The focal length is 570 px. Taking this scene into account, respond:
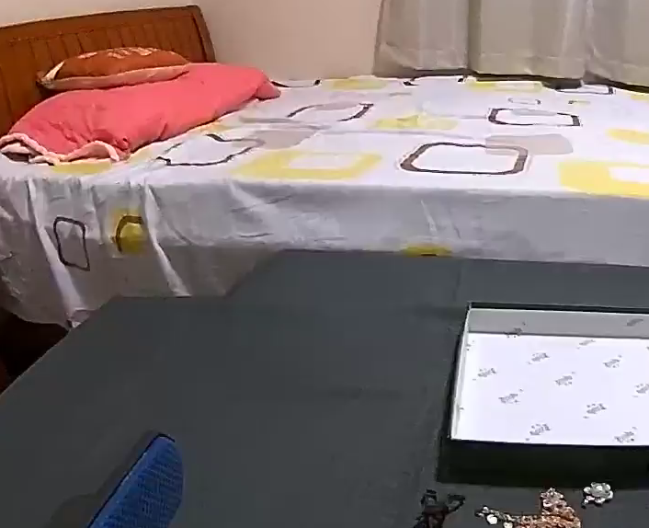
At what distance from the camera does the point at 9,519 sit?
1.249ft

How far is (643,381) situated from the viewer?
0.458 m

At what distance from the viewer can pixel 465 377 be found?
1.650 ft

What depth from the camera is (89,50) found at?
5.723 feet

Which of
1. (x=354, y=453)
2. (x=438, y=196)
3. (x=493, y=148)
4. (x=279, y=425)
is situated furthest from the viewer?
(x=493, y=148)

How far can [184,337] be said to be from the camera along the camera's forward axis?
61.8cm

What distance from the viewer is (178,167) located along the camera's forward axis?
108.8 centimetres

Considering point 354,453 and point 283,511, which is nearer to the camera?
point 283,511

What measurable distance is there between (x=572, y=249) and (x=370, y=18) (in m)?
1.696

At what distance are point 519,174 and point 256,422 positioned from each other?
59.9 centimetres

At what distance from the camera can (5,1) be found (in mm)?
1432

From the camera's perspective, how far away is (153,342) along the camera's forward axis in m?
0.613

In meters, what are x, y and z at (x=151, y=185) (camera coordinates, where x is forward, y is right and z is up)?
(1.001, -0.320, 0.142)

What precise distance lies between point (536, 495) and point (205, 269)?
72.6 centimetres

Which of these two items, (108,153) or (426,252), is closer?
(426,252)

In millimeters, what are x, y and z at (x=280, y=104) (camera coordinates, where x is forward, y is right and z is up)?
(1740, -146, 499)

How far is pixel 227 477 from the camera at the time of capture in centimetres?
41.8

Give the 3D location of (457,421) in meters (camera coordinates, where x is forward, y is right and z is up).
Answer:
(0.437, 0.105, -0.128)

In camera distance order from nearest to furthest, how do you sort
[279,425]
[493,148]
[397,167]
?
[279,425] → [397,167] → [493,148]

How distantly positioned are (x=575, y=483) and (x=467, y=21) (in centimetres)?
194.8

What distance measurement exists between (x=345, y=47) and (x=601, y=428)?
207.6 cm

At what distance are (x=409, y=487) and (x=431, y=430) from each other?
66 millimetres

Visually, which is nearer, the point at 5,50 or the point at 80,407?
the point at 80,407
